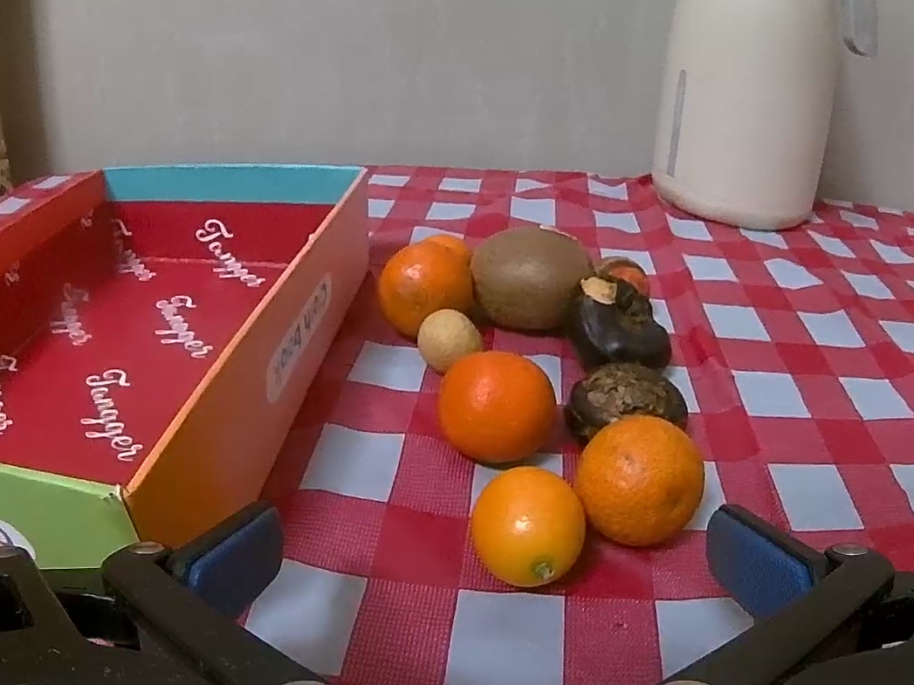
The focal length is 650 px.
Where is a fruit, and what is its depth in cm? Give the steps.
Position in the image: (638, 480)
Edge pixels: (617, 421), (664, 539)
Span in pixels = √((664 − 617)² + (539 − 421)²) = 127 px
Real span ≈ 3.7 cm
Distance from the camera = focal length × real span ÷ span in pixels = 650 × 3.7 ÷ 127 = 18.9 cm
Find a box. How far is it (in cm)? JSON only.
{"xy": [85, 373], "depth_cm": 24.8}
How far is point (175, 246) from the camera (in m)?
0.342
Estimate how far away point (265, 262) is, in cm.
34.2
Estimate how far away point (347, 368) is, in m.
0.265
